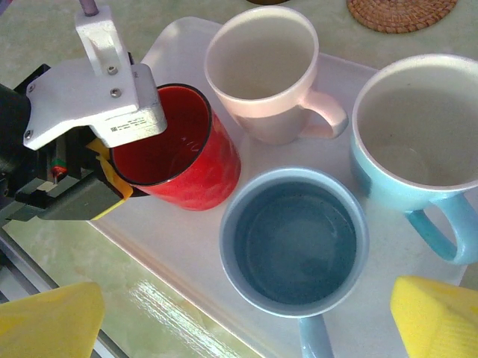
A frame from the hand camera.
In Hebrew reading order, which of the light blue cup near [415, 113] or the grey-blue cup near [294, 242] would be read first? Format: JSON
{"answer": "the light blue cup"}
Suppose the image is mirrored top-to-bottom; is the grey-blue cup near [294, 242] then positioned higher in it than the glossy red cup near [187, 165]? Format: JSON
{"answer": "yes"}
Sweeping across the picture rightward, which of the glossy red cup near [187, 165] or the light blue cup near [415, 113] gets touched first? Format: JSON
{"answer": "the glossy red cup"}
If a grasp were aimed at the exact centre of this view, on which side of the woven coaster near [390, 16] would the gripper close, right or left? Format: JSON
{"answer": "left"}
